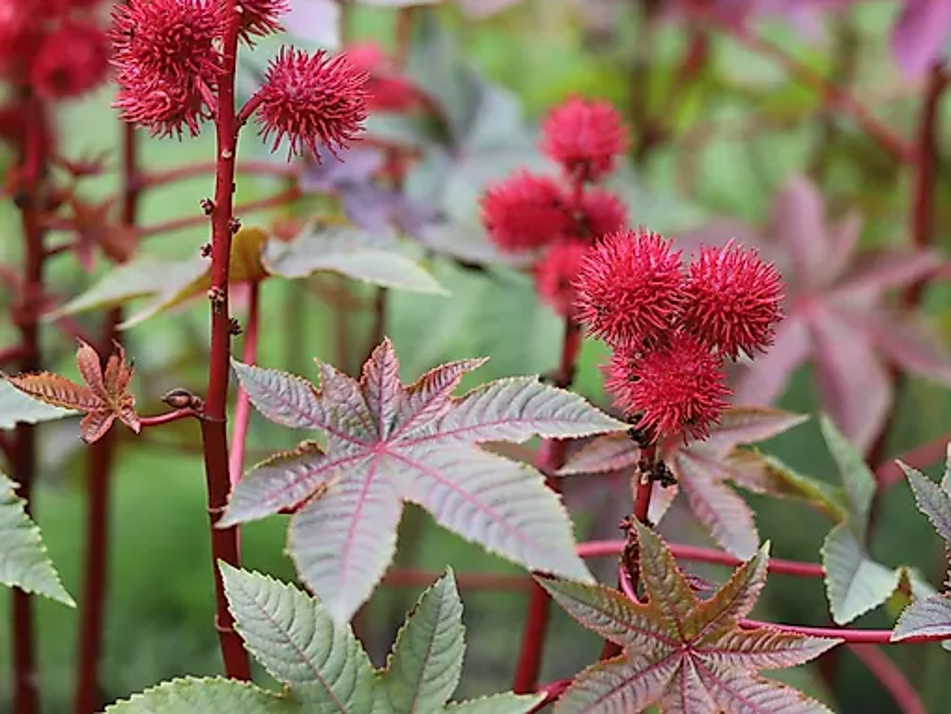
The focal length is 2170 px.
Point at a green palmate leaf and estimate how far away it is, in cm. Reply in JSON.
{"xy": [408, 468], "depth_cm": 42.3}
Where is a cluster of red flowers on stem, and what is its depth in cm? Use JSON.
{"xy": [227, 15], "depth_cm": 42.2}
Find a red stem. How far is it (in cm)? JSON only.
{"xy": [219, 337], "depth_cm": 43.7}
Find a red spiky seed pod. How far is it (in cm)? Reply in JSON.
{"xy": [165, 58], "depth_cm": 42.1}
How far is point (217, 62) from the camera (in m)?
0.43
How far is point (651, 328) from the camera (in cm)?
41.8
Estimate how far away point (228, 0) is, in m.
0.42
